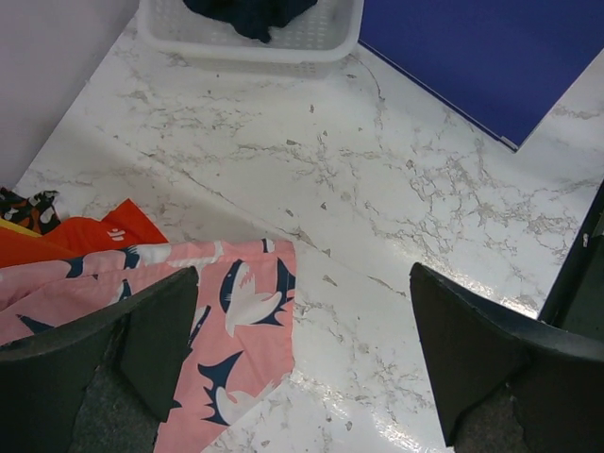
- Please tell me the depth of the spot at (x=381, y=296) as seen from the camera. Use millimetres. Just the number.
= 467
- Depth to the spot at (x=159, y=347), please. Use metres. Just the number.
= 0.110
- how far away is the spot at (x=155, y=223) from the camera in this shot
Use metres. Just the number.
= 0.502
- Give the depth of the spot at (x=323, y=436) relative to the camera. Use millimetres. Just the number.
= 445
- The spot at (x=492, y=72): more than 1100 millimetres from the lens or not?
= No
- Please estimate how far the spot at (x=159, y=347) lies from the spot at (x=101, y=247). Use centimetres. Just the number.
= 40.0
